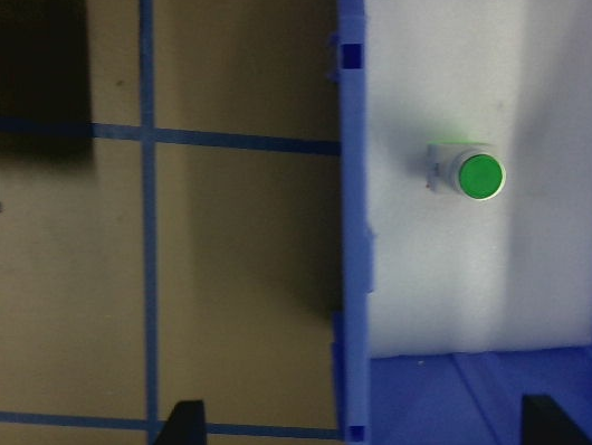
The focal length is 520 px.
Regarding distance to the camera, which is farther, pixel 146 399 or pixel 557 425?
pixel 146 399

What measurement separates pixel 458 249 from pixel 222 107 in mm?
213

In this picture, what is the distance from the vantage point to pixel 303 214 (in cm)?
40.5

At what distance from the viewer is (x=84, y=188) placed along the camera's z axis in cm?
40.1

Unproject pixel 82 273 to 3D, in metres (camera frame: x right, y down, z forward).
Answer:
(-0.170, 0.040, 0.420)

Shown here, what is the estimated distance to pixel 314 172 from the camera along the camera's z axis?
395 millimetres

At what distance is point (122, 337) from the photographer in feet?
1.430

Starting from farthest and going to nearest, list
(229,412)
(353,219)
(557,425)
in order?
(229,412), (353,219), (557,425)

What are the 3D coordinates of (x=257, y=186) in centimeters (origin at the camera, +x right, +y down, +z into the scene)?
(-2.9, -2.8, 39.9)

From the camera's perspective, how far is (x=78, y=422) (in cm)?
45.8

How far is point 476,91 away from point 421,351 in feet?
0.705

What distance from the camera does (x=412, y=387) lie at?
0.394 meters

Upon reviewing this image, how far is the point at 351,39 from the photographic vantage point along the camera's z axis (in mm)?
273

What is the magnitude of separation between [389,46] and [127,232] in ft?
0.796

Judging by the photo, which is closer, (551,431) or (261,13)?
(551,431)

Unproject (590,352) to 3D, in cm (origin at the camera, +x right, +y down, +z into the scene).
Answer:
(24.5, 10.9, 41.9)

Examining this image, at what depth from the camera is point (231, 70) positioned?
376 millimetres

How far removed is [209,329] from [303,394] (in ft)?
0.327

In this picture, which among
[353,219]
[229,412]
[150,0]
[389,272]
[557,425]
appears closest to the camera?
[557,425]

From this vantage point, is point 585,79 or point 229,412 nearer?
point 585,79

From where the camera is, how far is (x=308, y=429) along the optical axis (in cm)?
45.9

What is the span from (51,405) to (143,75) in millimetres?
291

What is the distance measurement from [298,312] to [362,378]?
0.120 metres
